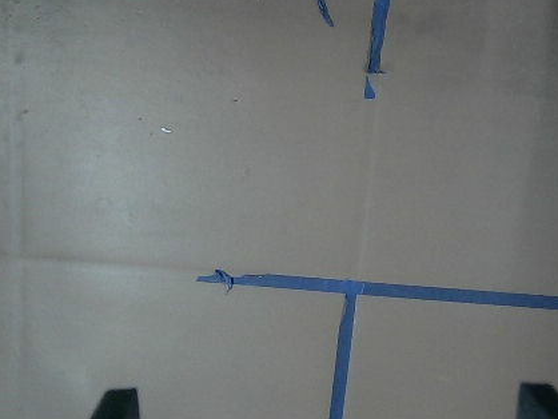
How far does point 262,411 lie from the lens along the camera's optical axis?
49.1cm

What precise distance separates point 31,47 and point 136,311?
20.5 cm

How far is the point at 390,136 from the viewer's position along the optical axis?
433mm

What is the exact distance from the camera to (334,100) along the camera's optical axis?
42.7 centimetres

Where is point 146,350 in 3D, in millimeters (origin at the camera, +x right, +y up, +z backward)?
(-101, -107, -481)

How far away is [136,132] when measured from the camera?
43.7 centimetres

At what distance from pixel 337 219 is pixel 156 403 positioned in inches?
8.00

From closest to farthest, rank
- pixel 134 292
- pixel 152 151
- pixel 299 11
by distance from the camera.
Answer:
pixel 299 11 → pixel 152 151 → pixel 134 292

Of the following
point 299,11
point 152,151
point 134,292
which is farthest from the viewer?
point 134,292

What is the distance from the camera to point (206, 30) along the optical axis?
417 millimetres

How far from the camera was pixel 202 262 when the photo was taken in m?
0.461

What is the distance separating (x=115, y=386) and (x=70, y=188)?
0.159 m

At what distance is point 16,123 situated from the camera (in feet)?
1.436

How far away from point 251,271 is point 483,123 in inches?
7.74

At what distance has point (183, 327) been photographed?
47.5 centimetres

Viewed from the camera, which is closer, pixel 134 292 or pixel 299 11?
pixel 299 11

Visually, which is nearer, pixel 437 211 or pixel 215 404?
pixel 437 211

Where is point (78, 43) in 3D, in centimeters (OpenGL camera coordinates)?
(-13.8, 11.4, -42.2)

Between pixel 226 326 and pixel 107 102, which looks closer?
pixel 107 102

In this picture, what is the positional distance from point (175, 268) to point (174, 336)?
5.5 centimetres

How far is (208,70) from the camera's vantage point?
1.392 ft

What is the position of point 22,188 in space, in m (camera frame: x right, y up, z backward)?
(-0.186, 0.015, -0.450)

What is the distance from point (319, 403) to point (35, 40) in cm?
33.9
